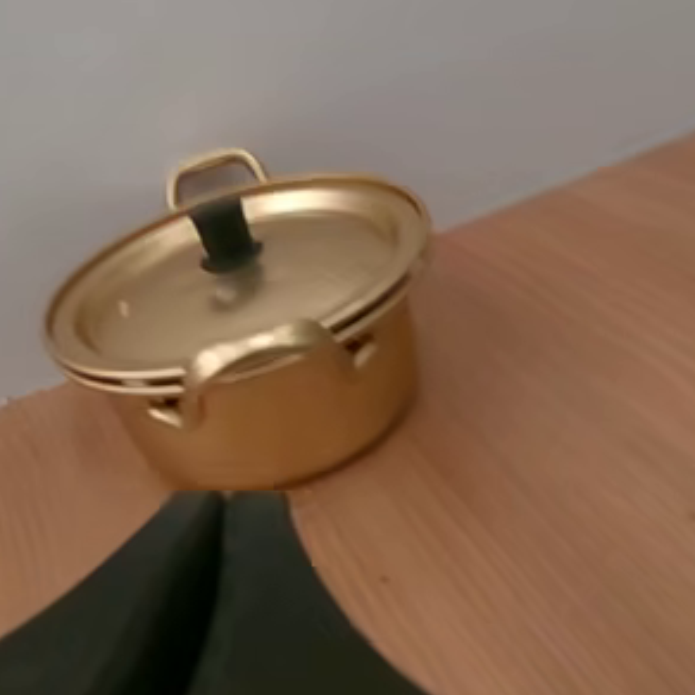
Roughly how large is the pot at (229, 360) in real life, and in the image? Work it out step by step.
True size ≈ 16.3 cm
Opposite edges: (139, 444), (396, 186)
Size in pixels = √((396 − 139)² + (444 − 186)²) = 364 px
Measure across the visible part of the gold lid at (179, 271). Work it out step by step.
True size ≈ 17.0 cm
Opposite edges: (49, 310), (419, 201)
Size in pixels = √((419 − 49)² + (310 − 201)²) = 386 px
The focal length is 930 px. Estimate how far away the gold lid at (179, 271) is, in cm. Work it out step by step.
Distance = focal length × true size ÷ size in pixels = 930 × 17.0 ÷ 386 = 41.0 cm
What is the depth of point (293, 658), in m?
0.076
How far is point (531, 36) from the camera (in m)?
0.526
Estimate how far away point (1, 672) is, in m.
0.073
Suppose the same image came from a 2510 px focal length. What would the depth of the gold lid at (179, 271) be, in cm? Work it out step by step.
Distance = focal length × true size ÷ size in pixels = 2510 × 17.0 ÷ 386 = 110.5 cm
